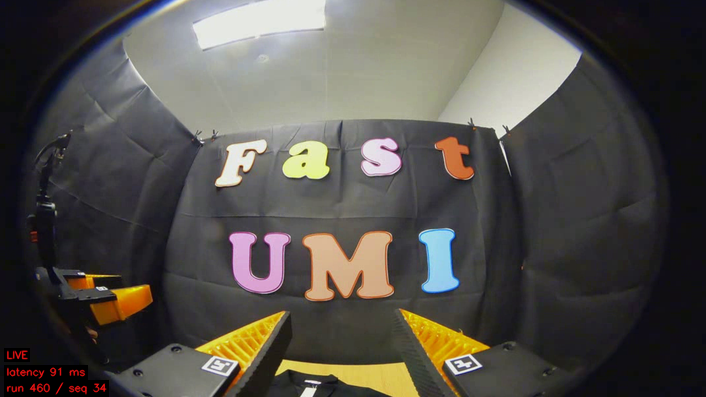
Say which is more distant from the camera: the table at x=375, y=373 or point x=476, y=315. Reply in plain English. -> Ranking the table at x=375, y=373 and point x=476, y=315 by depth, the farther comes out as point x=476, y=315.
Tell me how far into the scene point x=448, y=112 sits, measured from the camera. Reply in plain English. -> Point x=448, y=112 appears at a camera distance of 204.4 centimeters.
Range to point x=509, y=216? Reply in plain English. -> The depth at point x=509, y=216 is 89.7 centimeters.
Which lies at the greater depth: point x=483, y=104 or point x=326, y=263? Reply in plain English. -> Of the two, point x=483, y=104 and point x=326, y=263, the farther is point x=483, y=104.
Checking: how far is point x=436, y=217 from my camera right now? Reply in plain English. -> The image puts point x=436, y=217 at a depth of 92.3 centimeters.
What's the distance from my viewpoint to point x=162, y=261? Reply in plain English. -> From the viewpoint of this photo, point x=162, y=261 is 77.0 centimeters away.
